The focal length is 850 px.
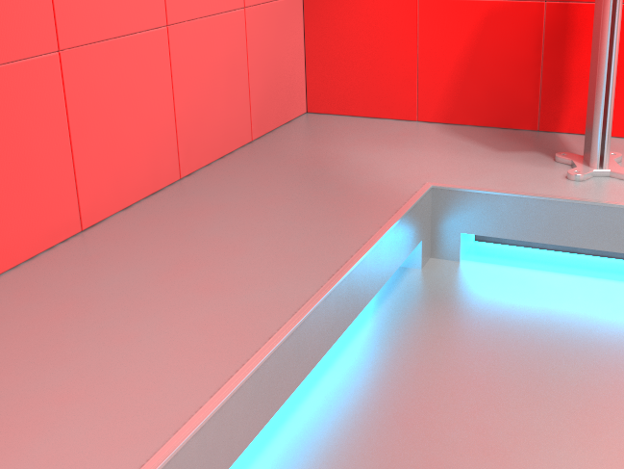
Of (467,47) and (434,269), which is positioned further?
(467,47)

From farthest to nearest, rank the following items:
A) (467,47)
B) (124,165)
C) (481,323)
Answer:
(467,47) > (124,165) > (481,323)

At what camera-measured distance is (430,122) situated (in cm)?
347

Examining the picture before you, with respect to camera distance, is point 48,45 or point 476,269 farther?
point 476,269

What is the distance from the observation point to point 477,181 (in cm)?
273

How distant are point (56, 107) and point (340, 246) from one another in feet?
2.71

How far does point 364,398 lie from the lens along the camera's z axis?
2032 mm

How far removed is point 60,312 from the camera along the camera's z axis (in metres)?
1.95

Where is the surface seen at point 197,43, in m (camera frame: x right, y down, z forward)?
(-0.38, -0.63, 2.83)

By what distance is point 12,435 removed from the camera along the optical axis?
151 cm

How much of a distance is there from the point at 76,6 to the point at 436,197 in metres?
1.21

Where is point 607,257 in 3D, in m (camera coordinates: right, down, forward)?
(0.97, 0.08, 2.75)

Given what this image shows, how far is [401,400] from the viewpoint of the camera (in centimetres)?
202

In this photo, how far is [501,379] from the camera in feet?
6.82

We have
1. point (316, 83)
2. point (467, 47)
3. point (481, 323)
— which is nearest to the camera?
point (481, 323)

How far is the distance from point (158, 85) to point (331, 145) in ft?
2.52

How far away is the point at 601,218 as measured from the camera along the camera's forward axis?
98.9 inches

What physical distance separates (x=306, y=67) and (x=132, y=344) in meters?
2.07

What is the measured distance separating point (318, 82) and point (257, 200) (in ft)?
3.76

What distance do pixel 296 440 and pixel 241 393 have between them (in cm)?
29

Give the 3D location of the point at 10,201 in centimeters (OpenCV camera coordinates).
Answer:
(-74, -8, 216)

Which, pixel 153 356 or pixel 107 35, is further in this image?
pixel 107 35

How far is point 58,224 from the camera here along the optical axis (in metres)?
2.33
